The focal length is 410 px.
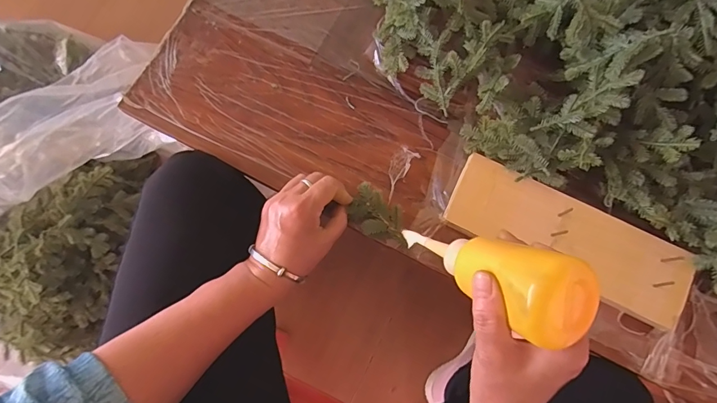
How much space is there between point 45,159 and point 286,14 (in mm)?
515

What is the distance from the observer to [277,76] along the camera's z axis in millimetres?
475

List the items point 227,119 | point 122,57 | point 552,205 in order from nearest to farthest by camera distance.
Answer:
point 552,205 → point 227,119 → point 122,57

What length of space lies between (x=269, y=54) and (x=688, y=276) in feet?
1.632

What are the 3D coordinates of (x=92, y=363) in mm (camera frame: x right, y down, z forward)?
(-196, 119, 303)

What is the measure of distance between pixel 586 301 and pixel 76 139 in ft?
2.536

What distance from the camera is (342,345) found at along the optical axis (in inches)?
31.83

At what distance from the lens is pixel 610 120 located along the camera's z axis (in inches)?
15.88

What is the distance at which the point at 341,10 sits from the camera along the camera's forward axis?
492mm

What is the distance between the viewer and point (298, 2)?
494mm

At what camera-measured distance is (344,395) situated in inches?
31.34

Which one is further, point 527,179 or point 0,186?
point 0,186

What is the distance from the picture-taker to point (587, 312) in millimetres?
245

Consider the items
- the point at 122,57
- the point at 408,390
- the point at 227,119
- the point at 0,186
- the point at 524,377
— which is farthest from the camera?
the point at 408,390

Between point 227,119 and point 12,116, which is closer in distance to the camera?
point 227,119

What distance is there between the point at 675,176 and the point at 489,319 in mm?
299

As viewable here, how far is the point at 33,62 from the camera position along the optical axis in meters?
0.745

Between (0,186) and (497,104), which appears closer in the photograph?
(497,104)

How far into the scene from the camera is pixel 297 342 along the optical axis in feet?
2.665

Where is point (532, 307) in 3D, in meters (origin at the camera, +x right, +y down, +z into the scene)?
(0.098, 0.059, 0.231)

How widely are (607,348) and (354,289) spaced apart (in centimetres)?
47.9

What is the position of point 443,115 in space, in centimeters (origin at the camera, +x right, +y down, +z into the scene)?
(9.5, -9.7, 46.4)

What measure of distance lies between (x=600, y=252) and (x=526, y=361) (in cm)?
20.1
